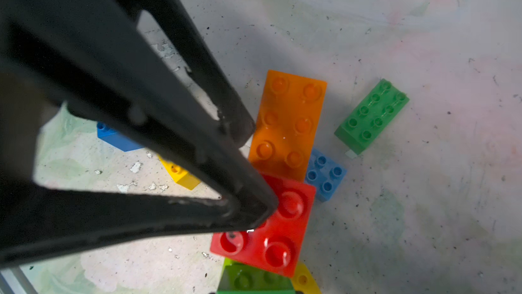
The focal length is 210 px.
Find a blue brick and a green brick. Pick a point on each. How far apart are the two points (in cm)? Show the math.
Blue brick: at (326, 174), depth ~ 19.8 cm
Green brick: at (379, 107), depth ~ 20.7 cm
Difference across the image ~ 8.0 cm
Depth difference = 20.7 - 19.8 = 0.9 cm
Total distance = sqrt(difference across the image**2 + depth difference**2) = sqrt(8.0**2 + 0.9**2) = 8.1 cm
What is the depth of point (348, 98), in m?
0.232
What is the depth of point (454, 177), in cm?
20.9
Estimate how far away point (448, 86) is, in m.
0.228
